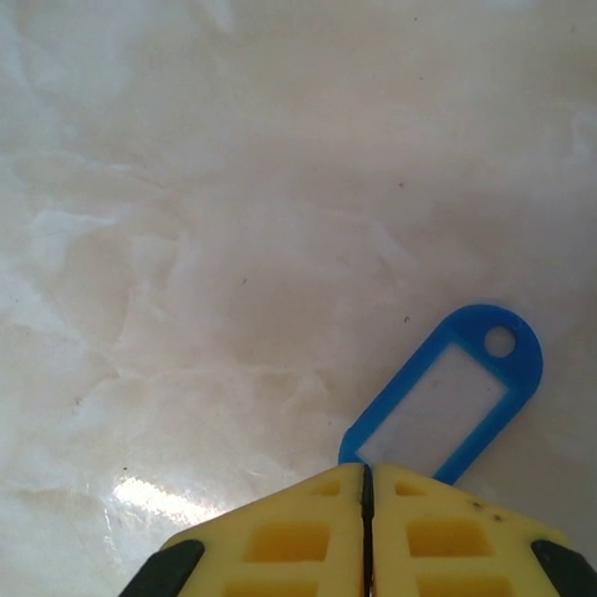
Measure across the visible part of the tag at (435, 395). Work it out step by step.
True span ~ 2.2 cm
Endpoints: (403, 367), (490, 442)
Span in pixels = sqrt((490 - 403)**2 + (442 - 367)**2) = 115 px
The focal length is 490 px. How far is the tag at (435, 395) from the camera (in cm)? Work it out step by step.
Depth = focal length * true span / span in pixels = 490 * 2.2 / 115 = 9.4 cm
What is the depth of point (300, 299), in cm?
10.3
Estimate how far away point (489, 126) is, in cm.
9.6
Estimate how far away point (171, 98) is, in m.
0.11
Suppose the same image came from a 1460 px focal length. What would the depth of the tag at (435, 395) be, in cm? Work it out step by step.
Depth = focal length * true span / span in pixels = 1460 * 2.2 / 115 = 27.9 cm
